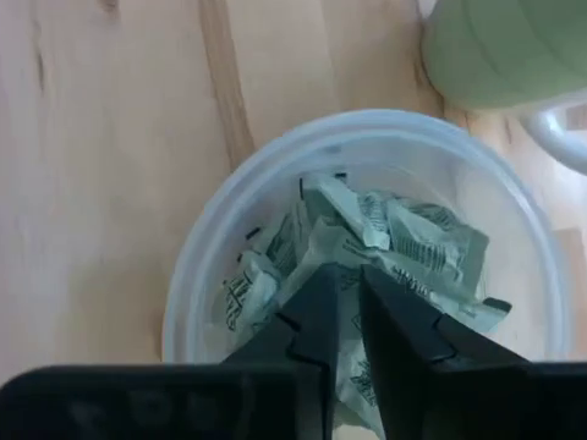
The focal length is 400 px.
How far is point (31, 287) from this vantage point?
154 mm

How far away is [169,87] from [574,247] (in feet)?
0.736

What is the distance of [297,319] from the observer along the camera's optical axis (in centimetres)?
7.4

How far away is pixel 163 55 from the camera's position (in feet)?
0.555

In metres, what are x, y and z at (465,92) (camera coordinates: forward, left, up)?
(0.172, -0.077, 0.057)

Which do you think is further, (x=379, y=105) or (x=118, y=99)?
(x=379, y=105)

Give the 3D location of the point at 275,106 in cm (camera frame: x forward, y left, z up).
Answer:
(17.9, 0.8, 5.1)

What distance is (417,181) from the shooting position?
0.365ft

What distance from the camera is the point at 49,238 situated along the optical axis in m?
0.156

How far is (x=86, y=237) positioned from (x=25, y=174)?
3.2 centimetres

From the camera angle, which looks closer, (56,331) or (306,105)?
(56,331)

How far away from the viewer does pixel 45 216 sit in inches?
6.15

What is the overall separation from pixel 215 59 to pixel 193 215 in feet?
0.224

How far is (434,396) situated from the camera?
0.062 m

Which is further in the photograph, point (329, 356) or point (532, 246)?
point (532, 246)

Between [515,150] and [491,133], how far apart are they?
17mm

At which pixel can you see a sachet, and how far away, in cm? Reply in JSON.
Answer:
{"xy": [347, 320], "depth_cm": 10.2}

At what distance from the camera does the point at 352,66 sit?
188 mm
